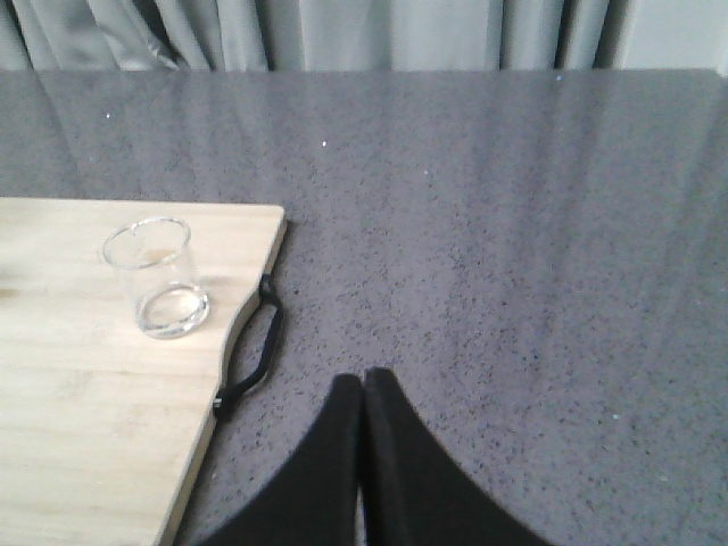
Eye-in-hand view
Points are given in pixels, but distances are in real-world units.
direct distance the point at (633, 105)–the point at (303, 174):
37.1 centimeters
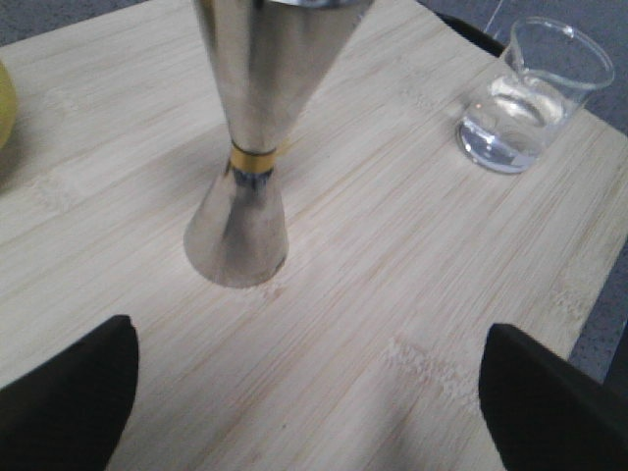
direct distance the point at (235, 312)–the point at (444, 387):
8.2 centimeters
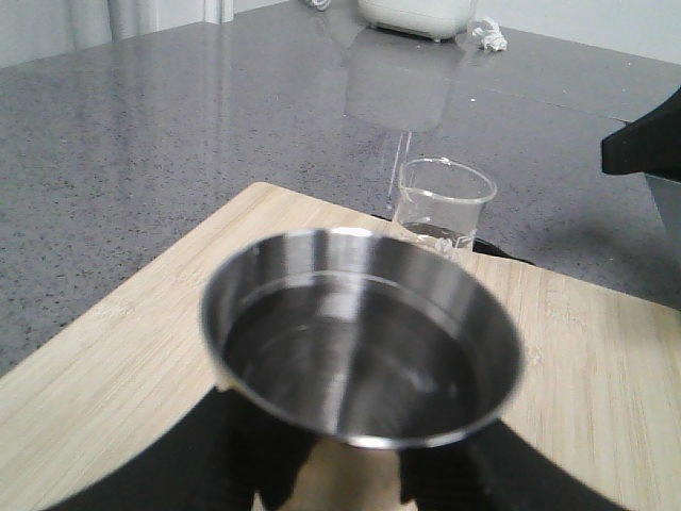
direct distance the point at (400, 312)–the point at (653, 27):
130.6 centimeters
